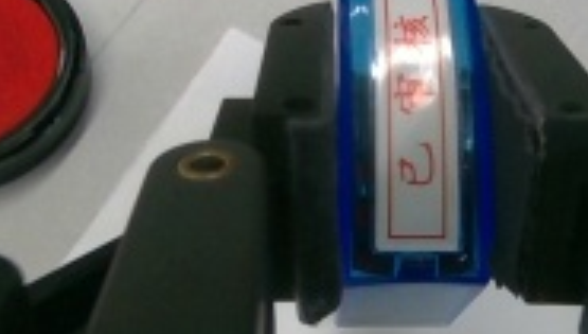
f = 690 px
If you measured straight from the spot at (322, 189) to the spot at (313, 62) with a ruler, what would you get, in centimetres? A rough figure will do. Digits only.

2

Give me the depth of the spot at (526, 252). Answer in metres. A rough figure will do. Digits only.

0.09

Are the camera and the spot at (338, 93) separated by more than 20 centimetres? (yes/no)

no

